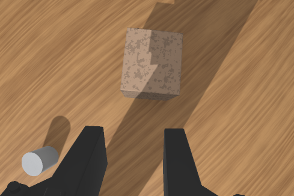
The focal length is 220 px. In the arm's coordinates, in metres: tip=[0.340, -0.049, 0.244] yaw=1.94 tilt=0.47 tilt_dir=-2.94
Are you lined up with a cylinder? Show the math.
Cylinder: pixel (39, 161)
Where the gripper would land: (135, 126)
Offset right in the image: about -0.111 m
Offset up in the image: about -0.042 m
Image right, in the arm's axes = (cos(yaw), sin(yaw)) = (cos(1.94), sin(1.94)) = (-0.361, 0.933)
Image up, in the arm's axes = (-sin(yaw), cos(yaw)) = (-0.933, -0.361)
Move = offset right * image right + offset up * image up = -0.111 * (-0.361, 0.933) + (-0.042) * (-0.933, -0.361) = (0.079, -0.088) m
New position = tip + move = (0.340, -0.049) + (0.079, -0.088) = (0.419, -0.137) m
Distance to move = sqrt(0.079^2 + (-0.088)^2) = 0.118 m
Lined up (within 0.02 m)? 0.118 >= 0.02, so no
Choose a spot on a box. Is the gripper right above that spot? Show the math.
Box: pixel (152, 64)
Where the gripper would land: (135, 126)
Offset right in the image: about 0.014 m
Offset up in the image: about 0.064 m
Image right, in the arm's axes = (cos(yaw), sin(yaw)) = (cos(1.94), sin(1.94)) = (-0.361, 0.933)
Image up, in the arm's axes = (-sin(yaw), cos(yaw)) = (-0.933, -0.361)
Move = offset right * image right + offset up * image up = 0.014 * (-0.361, 0.933) + 0.064 * (-0.933, -0.361) = (-0.065, -0.010) m
New position = tip + move = (0.340, -0.049) + (-0.065, -0.010) = (0.275, -0.059) m
Distance to move = sqrt((-0.065)^2 + (-0.010)^2) = 0.066 m
Lined up (within 0.02 m)? 0.066 >= 0.02, so no
